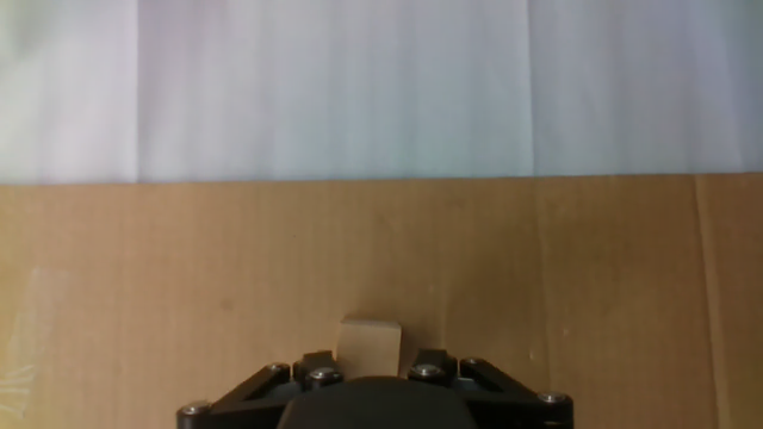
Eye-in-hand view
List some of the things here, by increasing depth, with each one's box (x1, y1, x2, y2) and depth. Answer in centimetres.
1. brown cardboard sheet: [0, 175, 763, 429], 28.3 cm
2. white cloth: [0, 0, 763, 184], 29.6 cm

